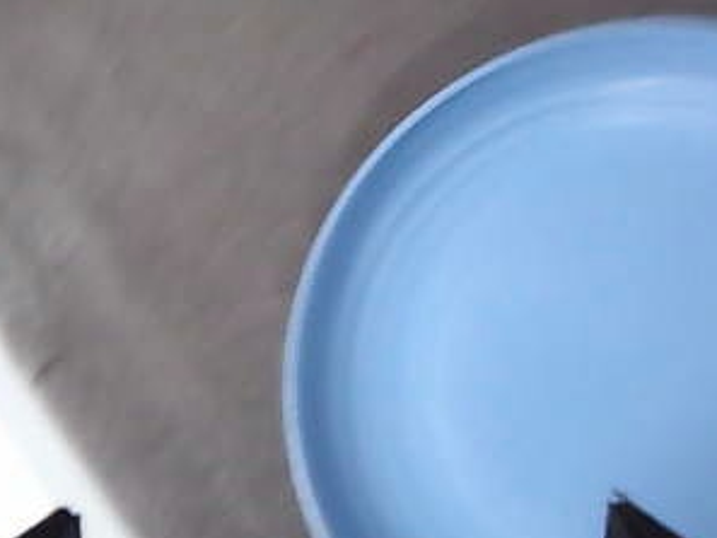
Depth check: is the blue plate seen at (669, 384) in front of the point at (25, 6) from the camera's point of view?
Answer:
yes
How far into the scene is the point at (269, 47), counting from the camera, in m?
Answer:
About 0.352 m from the camera.
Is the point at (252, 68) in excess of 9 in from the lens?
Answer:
yes
